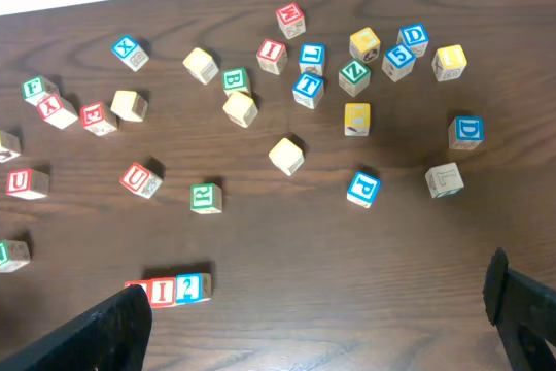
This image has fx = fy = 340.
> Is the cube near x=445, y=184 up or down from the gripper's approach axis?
down
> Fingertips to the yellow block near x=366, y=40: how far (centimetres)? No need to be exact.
41 centimetres
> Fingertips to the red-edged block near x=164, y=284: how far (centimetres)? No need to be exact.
33 centimetres
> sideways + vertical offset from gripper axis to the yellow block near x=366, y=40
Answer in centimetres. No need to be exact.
7 centimetres right, 6 centimetres up
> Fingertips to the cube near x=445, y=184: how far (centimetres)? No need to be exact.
32 centimetres
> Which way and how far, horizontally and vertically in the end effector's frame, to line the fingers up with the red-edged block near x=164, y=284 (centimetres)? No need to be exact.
17 centimetres left, 19 centimetres down
